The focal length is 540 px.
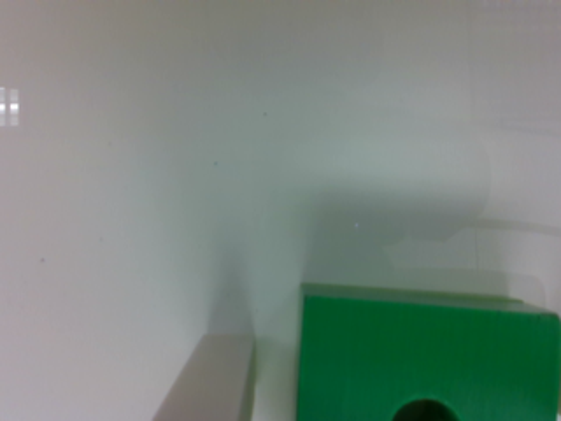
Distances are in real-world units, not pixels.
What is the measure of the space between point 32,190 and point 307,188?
0.08 meters

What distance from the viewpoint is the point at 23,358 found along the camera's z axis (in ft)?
0.50

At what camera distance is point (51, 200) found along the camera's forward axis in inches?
5.97

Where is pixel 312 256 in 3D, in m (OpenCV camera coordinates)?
(0.009, 0.013, 0.152)

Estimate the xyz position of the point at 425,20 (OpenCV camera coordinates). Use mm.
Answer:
(40, -53, 152)

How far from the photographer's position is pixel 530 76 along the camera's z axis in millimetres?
152

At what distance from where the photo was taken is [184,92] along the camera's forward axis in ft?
0.50

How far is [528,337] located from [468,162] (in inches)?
2.02

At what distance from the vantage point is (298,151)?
15.2 cm

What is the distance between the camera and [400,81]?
5.99 inches

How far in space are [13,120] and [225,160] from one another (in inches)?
2.37

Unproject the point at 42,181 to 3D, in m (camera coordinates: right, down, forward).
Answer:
(-0.067, -0.008, 0.152)

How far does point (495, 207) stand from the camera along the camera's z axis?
152mm

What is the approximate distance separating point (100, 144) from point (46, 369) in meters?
0.06

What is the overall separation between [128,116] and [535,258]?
121mm

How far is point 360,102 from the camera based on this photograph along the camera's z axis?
0.499 ft

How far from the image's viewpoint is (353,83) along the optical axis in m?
0.15
